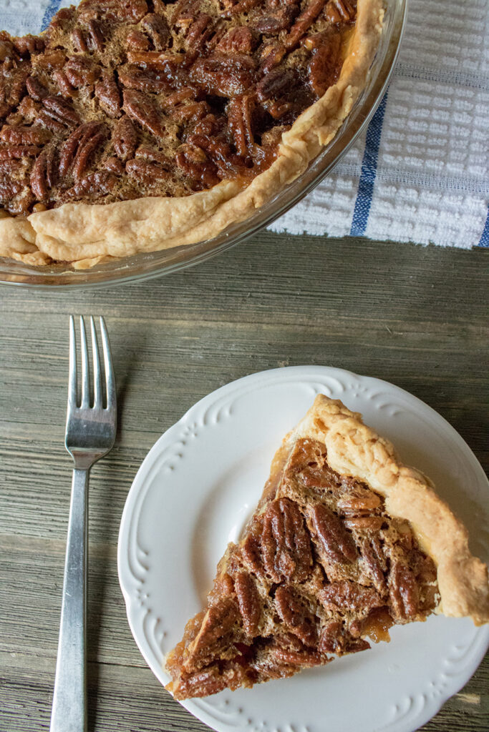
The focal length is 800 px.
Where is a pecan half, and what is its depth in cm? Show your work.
Pixel: (285, 542)
Opposite edges: (280, 498), (289, 579)
Apparent size = √((289 − 280)² + (579 − 498)²) = 81 px
True size ≈ 3.3 cm
Depth = focal length × true size / apparent size = 800 × 3.3 / 81 = 32.6 cm
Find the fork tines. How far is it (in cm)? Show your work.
Pixel: (86, 369)
Opposite edges: (90, 315), (94, 408)
Apparent size = √((94 − 90)² + (408 − 315)²) = 93 px
True size ≈ 4.5 cm
Depth = focal length × true size / apparent size = 800 × 4.5 / 93 = 38.7 cm
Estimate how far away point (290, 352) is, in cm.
39.0
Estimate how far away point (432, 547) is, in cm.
32.1
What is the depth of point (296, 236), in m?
0.396
